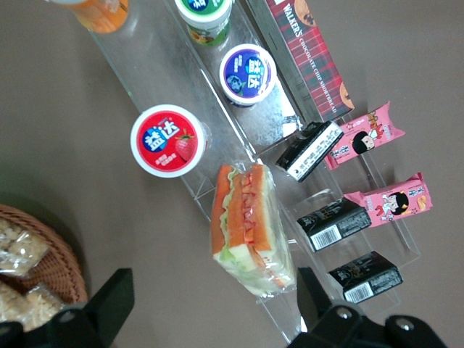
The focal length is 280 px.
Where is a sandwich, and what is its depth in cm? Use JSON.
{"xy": [249, 242], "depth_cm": 19.4}
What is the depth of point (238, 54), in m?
0.26
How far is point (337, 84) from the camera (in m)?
0.32
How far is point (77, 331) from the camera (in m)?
0.09
